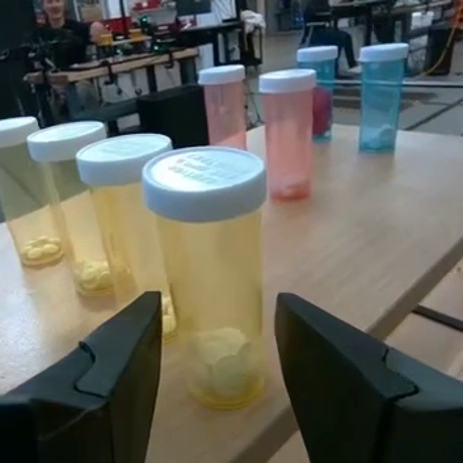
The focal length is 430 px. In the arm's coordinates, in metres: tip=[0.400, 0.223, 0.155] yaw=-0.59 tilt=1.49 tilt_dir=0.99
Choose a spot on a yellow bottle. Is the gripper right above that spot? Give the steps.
Yellow bottle: pixel (209, 268)
Where the gripper would land: (226, 313)
Gap right in the picture ≈ -0.004 m
Gap up in the picture ≈ -0.014 m (measured parallel to the ground, though from here the point appears above the landing spot)
Picture right, in the arm's axes = (cos(yaw), sin(yaw)) = (cos(-0.59), sin(-0.59)) = (0.831, -0.556)
Picture up, in the arm's axes = (-sin(yaw), cos(yaw)) = (0.556, 0.831)
Move = gap right · picture right + gap up · picture up = -0.004 · (0.831, -0.556) + (-0.014) · (0.556, 0.831) = (-0.011, -0.009) m
Target = tip + move = (0.400, 0.223) + (-0.011, -0.009) = (0.389, 0.214) m
Length of the move = √((-0.011)² + (-0.009)²) = 0.014 m
Lined up (within 0.02 m)? 0.014 < 0.02, so yes
